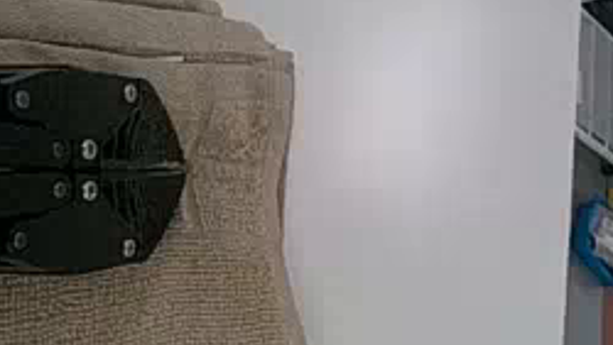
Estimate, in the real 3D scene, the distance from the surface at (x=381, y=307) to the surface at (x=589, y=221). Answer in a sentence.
The surface at (x=381, y=307) and the surface at (x=589, y=221) are 1775 millimeters apart.
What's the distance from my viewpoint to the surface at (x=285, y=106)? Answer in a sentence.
The surface at (x=285, y=106) has a depth from the camera of 241 millimeters.
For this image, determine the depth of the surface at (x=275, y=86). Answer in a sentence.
The surface at (x=275, y=86) lies at roughly 238 millimeters from the camera.
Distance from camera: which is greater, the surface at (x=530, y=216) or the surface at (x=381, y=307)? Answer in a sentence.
As for the surface at (x=530, y=216) and the surface at (x=381, y=307), the farther away is the surface at (x=530, y=216).
